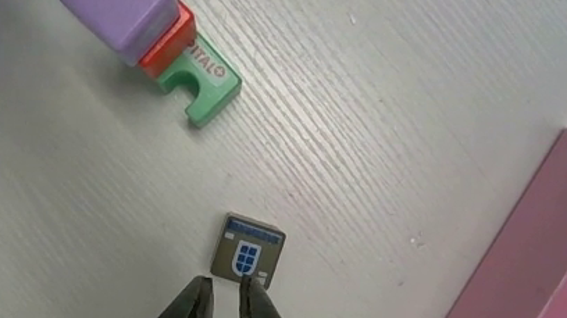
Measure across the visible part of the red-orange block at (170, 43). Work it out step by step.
True size: about 3.4 cm
Opposite edges: (149, 77), (192, 12)
Size in the image = sqrt((192 - 149)^2 + (77 - 12)^2) = 78 px
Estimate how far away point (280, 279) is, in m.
0.29
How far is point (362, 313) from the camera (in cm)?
29.4
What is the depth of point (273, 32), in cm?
27.8
